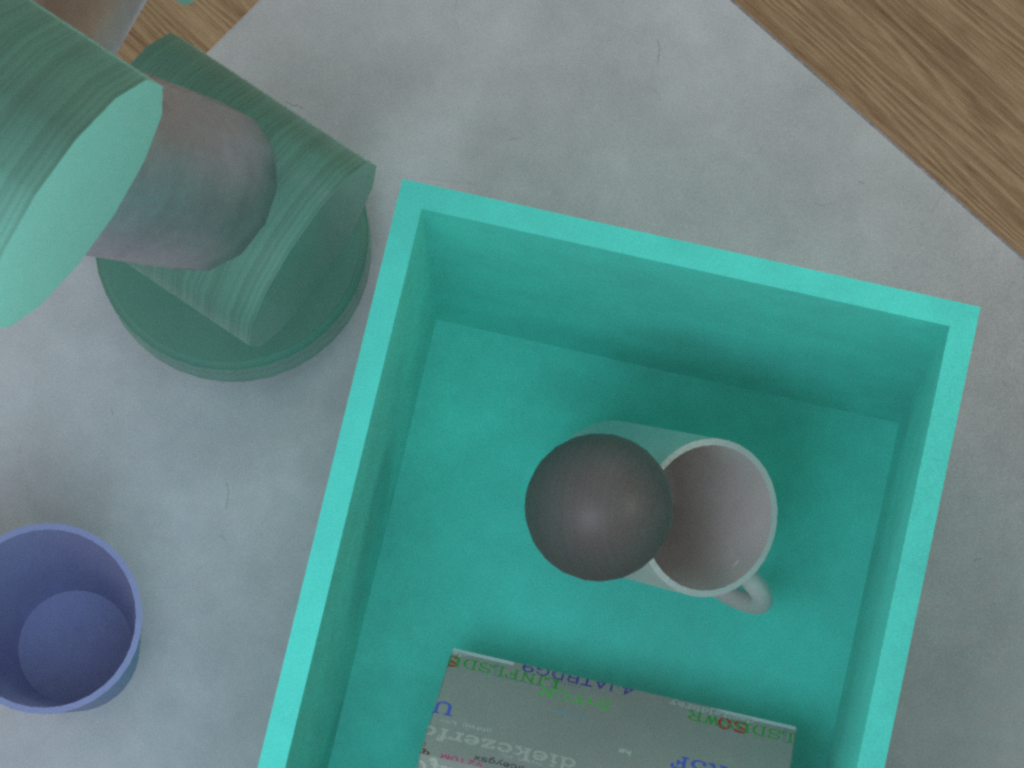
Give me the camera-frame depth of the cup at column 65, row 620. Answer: Roughly 5.6 feet.
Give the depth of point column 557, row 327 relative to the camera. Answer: Estimated at 5.5 feet.
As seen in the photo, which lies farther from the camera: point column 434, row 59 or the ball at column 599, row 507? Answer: That would be point column 434, row 59.
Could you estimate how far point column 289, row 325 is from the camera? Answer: It's 5.6 feet away.
